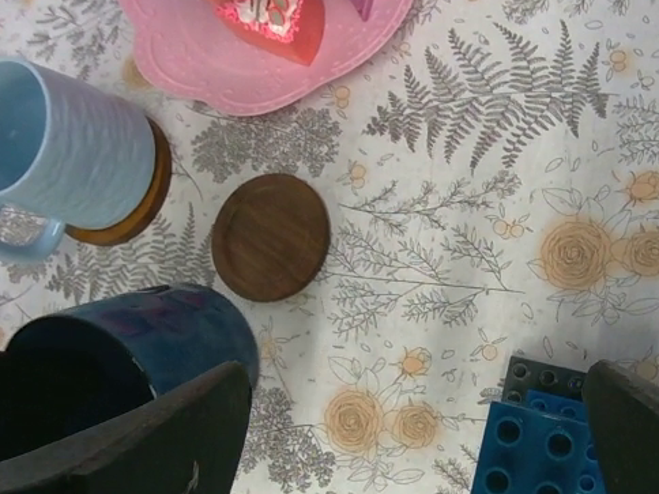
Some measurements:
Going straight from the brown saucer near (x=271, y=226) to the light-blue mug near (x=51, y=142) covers 14.0 centimetres.
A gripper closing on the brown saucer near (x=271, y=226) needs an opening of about 8.8 centimetres.
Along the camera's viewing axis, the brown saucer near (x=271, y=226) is 40.4 centimetres out.
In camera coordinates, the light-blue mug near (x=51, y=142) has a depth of 35.4 centimetres.
